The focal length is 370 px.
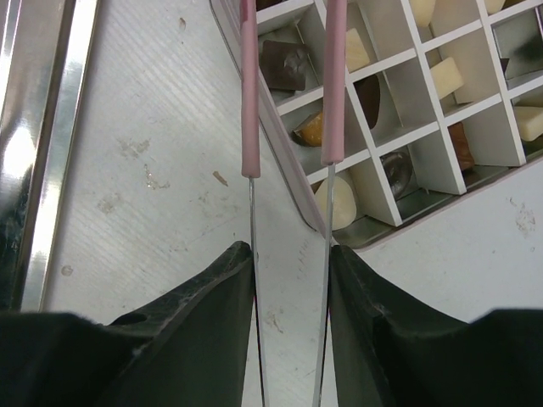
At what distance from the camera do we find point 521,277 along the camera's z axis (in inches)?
11.66

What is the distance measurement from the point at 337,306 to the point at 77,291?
0.652 feet

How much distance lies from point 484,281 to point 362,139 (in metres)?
0.182

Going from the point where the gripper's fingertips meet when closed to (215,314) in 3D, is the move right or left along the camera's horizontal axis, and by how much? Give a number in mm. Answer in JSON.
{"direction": "left", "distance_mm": 20}

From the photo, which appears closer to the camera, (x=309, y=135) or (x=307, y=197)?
(x=307, y=197)

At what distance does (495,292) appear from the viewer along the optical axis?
0.294m

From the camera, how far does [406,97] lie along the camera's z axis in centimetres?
22.7

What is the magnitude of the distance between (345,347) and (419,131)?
15.8 centimetres

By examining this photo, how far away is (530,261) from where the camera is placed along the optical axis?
29.6 centimetres

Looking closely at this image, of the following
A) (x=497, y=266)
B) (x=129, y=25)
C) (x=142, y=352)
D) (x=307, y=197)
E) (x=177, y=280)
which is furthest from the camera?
(x=497, y=266)

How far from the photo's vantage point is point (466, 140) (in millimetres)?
250

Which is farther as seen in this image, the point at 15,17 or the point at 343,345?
the point at 15,17

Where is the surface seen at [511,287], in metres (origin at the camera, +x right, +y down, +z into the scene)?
(0.203, 0.071, 0.296)

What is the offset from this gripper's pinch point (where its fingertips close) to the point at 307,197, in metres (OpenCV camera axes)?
(0.012, -0.021, 0.051)

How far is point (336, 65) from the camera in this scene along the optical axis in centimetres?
12.0

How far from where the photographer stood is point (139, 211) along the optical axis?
239 millimetres

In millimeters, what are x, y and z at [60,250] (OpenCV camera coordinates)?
(-129, 29, 235)

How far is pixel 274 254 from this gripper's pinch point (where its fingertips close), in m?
0.110

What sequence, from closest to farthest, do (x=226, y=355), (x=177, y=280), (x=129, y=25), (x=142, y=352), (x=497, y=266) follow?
(x=142, y=352), (x=226, y=355), (x=129, y=25), (x=177, y=280), (x=497, y=266)

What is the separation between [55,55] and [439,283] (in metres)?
0.305

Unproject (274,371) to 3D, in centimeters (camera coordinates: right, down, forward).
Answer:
(0.2, 12.4, 27.1)

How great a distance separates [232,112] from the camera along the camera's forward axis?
239 mm

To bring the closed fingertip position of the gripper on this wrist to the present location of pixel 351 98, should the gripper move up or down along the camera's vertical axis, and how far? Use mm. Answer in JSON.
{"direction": "up", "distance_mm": 75}

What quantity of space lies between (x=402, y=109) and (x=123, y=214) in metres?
0.192

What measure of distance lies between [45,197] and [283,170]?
145 millimetres

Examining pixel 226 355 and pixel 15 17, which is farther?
pixel 15 17

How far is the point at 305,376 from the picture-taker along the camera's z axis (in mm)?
276
